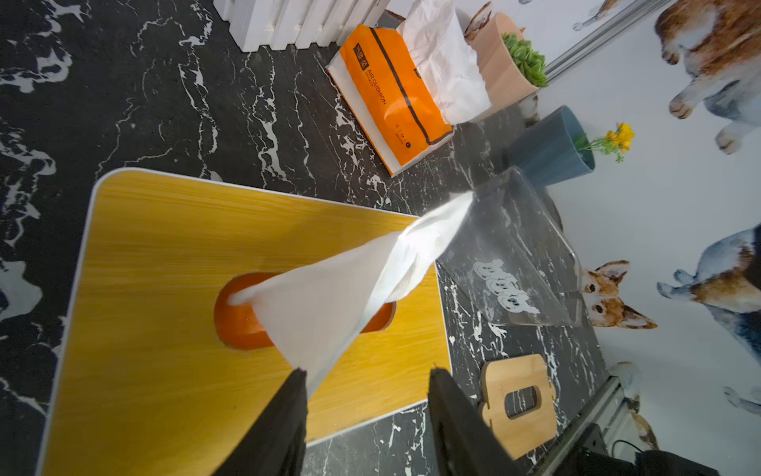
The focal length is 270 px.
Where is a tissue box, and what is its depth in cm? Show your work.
Pixel: (371, 68)
Opposite edges: (353, 114), (419, 75)
Apparent size = √((419 − 353)² + (114 − 75)²) = 77 px
Real size ≈ 9.0 cm
Distance = focal length × real size ÷ apparent size = 270 × 9.0 ÷ 77 = 31.6 cm
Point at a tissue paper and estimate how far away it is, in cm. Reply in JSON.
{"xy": [445, 58], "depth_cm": 30.5}
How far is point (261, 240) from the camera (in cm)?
14.7
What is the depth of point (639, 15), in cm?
57.6
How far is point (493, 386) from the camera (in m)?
0.356
